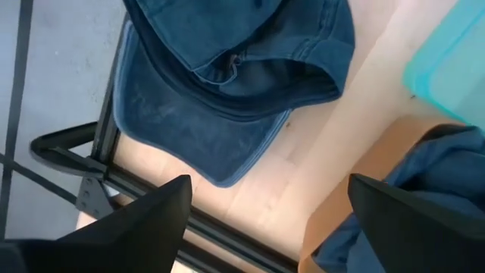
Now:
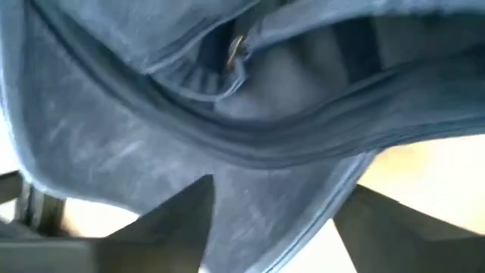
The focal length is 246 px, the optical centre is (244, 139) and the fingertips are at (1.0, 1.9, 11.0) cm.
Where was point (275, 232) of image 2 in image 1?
[250, 150]
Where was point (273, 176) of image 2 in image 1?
[249, 125]
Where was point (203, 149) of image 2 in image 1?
[212, 111]
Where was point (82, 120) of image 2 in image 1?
[148, 93]
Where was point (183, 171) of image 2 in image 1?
[199, 124]
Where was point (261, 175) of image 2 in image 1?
[243, 125]
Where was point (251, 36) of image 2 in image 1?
[241, 55]
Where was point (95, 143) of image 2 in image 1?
[151, 106]
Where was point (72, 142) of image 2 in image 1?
[141, 105]
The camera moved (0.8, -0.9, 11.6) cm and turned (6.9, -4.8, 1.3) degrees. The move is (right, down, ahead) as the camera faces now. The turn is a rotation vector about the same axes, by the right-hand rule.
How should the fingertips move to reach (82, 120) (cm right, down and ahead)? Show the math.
Match in image 1: (148, 93)
Lens distortion: small
With the camera's turn undone = (148, 93) rotated by (-6.9, 4.8, -1.3) degrees = (172, 126)
Parallax in x = 172 − 82 = 90 px
Pixels from centre = 172 − 244 = -72 px
Depth = (focal length × move right − pixels from centre × move ahead) ÷ parallax = (246 × 0.8 − (-72) × 11.6) ÷ 90 = (196.8 − (-835.2)) ÷ 90 = 1032 ÷ 90 = 11.5 cm
Right of the camera = (x − centre x) × depth ÷ focal length = (82 − 244) × 11.5 ÷ 246 = -7.6 cm
Down from the camera = (y − centre y) × depth ÷ focal length = (120 − 139) × 11.5 ÷ 246 = -0.9 cm
Offset = (right, down, depth) − fingertips = (-7.6, -0.9, 11.5) − (1.0, 1.9, 11.0) = (-8.6, -2.8, 0.5) cm
Between the fingers? no
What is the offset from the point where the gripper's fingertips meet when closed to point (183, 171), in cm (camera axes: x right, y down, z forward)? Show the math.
Match in image 1: (199, 124)
Lens distortion: small
With the camera's turn undone = (199, 124) rotated by (-6.9, 4.8, -1.3) degrees = (220, 154)
Parallax in x = 220 − 183 = 37 px
Pixels from centre = 220 − 244 = -24 px
Depth = (focal length × move right − pixels from centre × move ahead) ÷ parallax = (246 × 0.8 − (-24) × 11.6) ÷ 37 = (196.8 − (-278.4)) ÷ 37 = 475.2 ÷ 37 = 12.8 cm
Right of the camera = (x − centre x) × depth ÷ focal length = (183 − 244) × 12.8 ÷ 246 = -3.2 cm
Down from the camera = (y − centre y) × depth ÷ focal length = (171 − 139) × 12.8 ÷ 246 = 1.7 cm
Offset = (right, down, depth) − fingertips = (-3.2, 1.7, 12.8) − (1.0, 1.9, 11.0) = (-4.2, -0.2, 1.8) cm
Between the fingers? no
